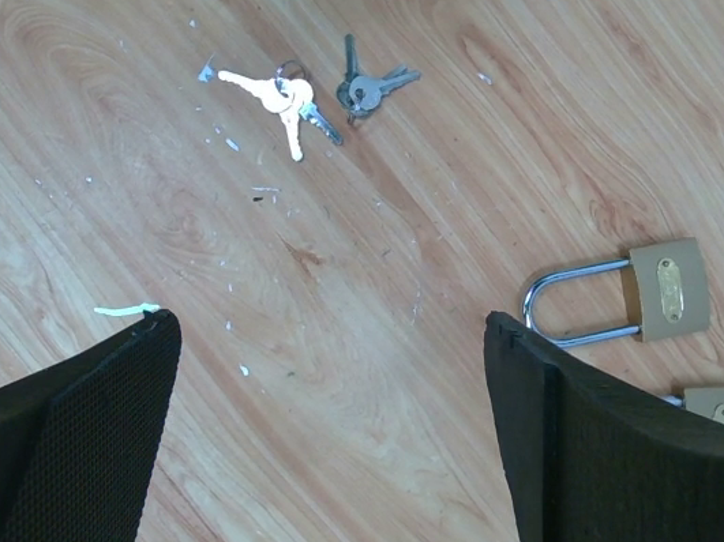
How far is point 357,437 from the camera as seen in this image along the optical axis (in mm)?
338

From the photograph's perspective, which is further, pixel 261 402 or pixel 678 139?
pixel 678 139

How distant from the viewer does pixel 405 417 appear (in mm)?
342

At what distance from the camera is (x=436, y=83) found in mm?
338

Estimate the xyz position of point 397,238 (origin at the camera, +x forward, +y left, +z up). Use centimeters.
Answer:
(33.8, -2.0, 1.9)

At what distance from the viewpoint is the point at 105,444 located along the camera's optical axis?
105mm

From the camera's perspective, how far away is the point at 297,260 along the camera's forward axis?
1.082 feet

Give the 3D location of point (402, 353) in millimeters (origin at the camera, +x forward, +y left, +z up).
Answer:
(340, -23, -47)

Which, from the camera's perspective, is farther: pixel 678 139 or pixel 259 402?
pixel 678 139

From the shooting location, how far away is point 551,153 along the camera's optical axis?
1.148ft

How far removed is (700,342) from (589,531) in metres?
0.336

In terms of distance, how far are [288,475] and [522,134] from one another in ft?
0.788

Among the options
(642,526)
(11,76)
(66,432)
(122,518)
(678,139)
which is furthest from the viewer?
(678,139)

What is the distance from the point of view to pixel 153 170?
0.316m

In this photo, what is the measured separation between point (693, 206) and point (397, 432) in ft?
0.755

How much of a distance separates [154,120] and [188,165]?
3.0 cm

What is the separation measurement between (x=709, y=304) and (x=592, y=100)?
0.142 meters

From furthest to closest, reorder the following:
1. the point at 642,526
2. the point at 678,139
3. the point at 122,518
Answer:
the point at 678,139 → the point at 122,518 → the point at 642,526

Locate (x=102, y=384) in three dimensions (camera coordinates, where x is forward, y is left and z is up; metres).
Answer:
(0.103, 0.046, -0.020)

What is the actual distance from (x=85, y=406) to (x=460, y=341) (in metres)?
0.270

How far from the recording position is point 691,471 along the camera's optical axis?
5.9cm

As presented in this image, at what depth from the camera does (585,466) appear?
0.086 meters

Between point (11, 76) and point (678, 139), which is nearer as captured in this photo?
point (11, 76)
